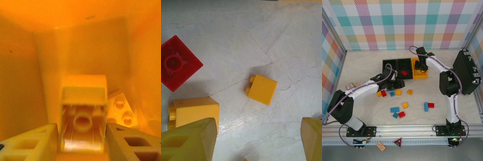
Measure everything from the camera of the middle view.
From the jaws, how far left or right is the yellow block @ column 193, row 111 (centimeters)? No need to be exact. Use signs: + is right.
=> -6
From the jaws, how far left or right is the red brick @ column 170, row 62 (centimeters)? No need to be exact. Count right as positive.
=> -7
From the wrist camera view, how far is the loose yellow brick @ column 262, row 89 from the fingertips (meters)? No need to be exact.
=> 0.10
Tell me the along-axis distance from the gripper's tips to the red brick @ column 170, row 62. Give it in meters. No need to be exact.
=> 0.04
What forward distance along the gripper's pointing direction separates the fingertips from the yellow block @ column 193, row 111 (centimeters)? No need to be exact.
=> 4
